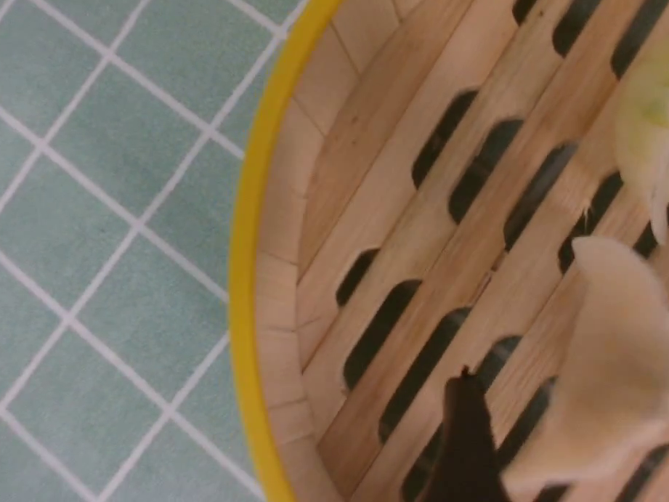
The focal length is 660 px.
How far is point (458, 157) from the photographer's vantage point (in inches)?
6.99

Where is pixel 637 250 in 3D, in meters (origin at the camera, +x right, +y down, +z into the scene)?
(0.076, 0.000, 0.165)

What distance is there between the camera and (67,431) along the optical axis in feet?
0.766

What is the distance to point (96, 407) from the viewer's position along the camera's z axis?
0.232m

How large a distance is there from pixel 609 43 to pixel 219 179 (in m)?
0.130

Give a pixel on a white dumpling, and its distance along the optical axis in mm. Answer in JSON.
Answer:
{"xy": [607, 370], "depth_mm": 162}

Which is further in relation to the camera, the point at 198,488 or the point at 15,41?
the point at 15,41

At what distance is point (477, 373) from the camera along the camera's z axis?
17.0 cm

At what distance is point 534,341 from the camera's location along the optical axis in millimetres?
167

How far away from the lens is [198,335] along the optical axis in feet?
0.743

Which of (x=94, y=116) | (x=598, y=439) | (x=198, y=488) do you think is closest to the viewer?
(x=598, y=439)

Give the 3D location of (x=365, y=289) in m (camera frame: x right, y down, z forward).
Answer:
(0.008, 0.011, 0.180)

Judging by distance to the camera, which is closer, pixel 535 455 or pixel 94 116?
pixel 535 455

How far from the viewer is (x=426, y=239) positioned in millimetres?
178

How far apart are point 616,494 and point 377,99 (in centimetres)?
11.8

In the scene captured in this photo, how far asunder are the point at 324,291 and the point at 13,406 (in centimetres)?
13.5

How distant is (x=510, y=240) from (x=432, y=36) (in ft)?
0.195

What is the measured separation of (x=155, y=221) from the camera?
0.236 m
